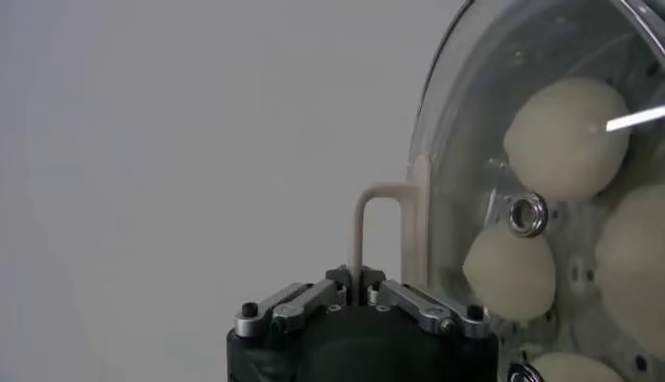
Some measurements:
range the spot at [286, 33] to the spot at [88, 188] (mm)	402
the spot at [312, 71] / the spot at [371, 90] distance (mm)	106
the spot at [364, 121] z-depth (mm)	576
